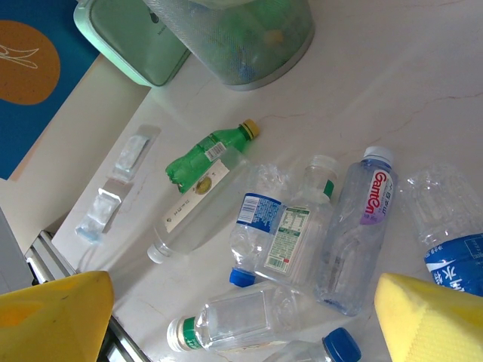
Vertical direction in the photo, the white cap at (374, 152) to the blue cap at (341, 346): down.
To line the blue cap at (341, 346) up with the gripper, the robot's other arm would have to move it in this image to the left.
Horizontal side of the bottle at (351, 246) where the fingertips appear: left
Relative to the yellow cap at (249, 124), the bottle in camera depth is closer.
